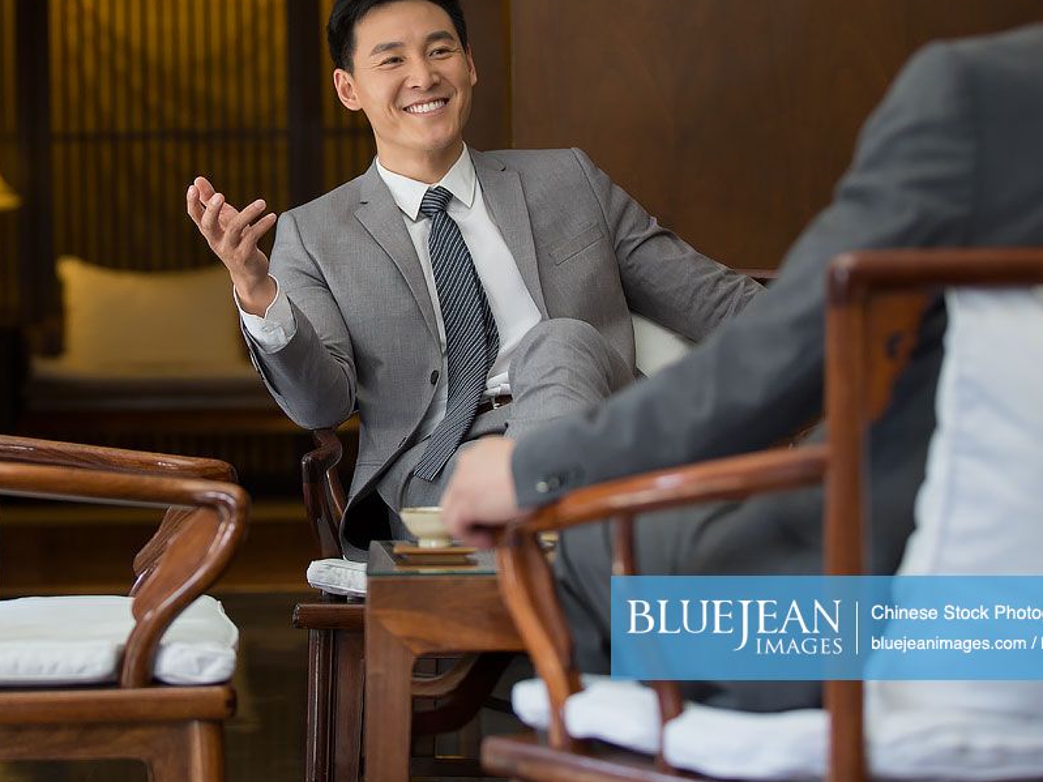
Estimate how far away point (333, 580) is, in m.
6.386
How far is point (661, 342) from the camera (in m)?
6.869
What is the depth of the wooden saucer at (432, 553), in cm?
581.2
